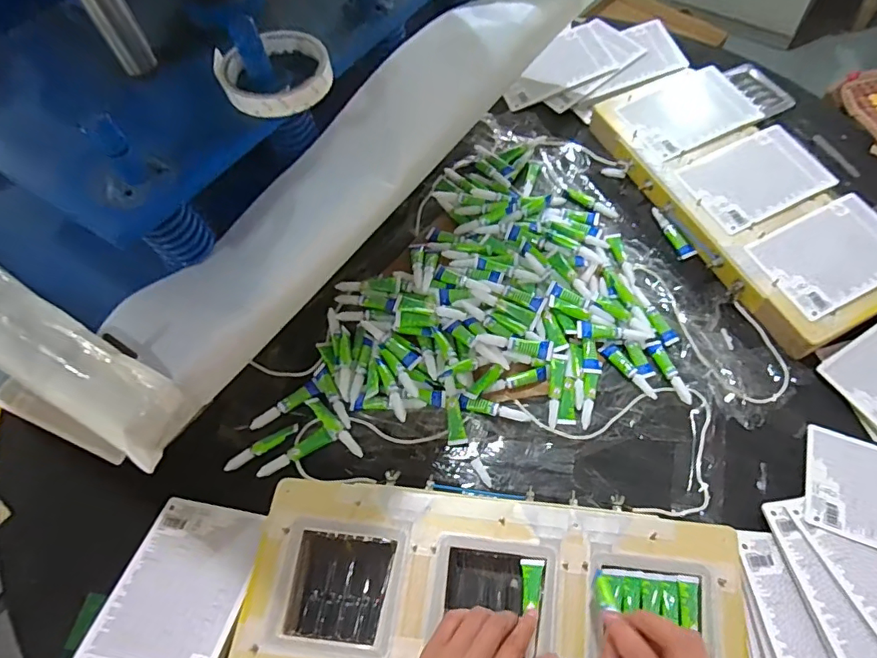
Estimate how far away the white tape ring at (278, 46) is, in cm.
43.1
